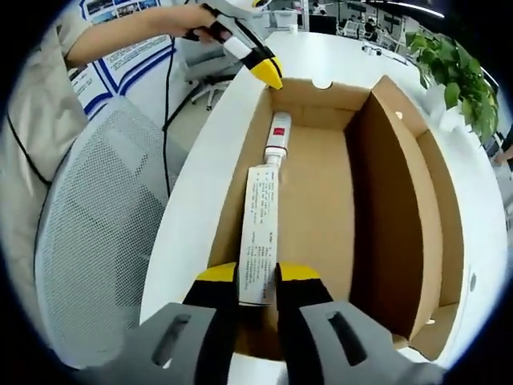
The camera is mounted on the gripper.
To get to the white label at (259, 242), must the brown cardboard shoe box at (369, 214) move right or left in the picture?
left
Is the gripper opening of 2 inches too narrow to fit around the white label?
no
